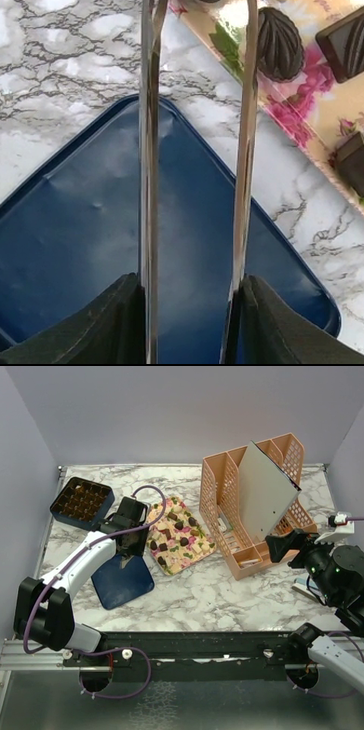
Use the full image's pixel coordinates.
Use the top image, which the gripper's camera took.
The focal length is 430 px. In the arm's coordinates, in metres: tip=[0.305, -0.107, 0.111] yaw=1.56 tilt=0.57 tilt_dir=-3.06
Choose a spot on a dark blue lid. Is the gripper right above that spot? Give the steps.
Dark blue lid: at (78, 258)
Where the gripper would land: (208, 213)
Offset right in the image ≈ -0.079 m
Offset up in the image ≈ -0.030 m
Image right, in the arm's axes = (cos(yaw), sin(yaw)) = (cos(1.56), sin(1.56)) = (0.011, 1.000)
Image up, in the arm's axes = (-sin(yaw), cos(yaw)) = (-1.000, 0.011)
Move = offset right × image right + offset up × image up = -0.079 × (0.011, 1.000) + (-0.030) × (-1.000, 0.011) = (0.029, -0.079) m
Goal = tip + move = (0.305, -0.107) + (0.029, -0.079) = (0.334, -0.186) m
Length of the move = √(0.029² + (-0.079)²) = 0.084 m
Lined up (within 0.02 m)? 0.084 ≥ 0.02, so no
